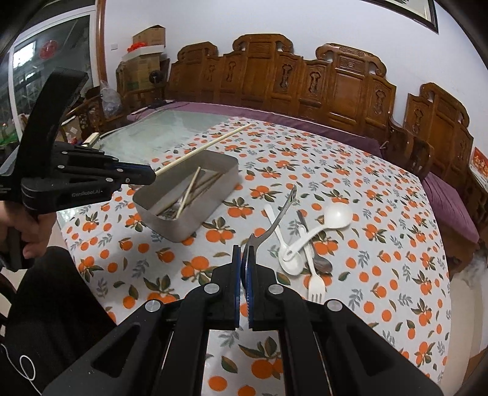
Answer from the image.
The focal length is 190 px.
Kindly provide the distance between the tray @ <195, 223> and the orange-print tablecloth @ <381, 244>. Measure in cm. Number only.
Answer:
35.1
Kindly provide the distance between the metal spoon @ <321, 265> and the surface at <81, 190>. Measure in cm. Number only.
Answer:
30.2
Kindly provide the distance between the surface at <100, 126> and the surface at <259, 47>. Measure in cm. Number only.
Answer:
144.0
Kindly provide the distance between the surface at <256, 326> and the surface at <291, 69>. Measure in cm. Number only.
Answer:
150.8
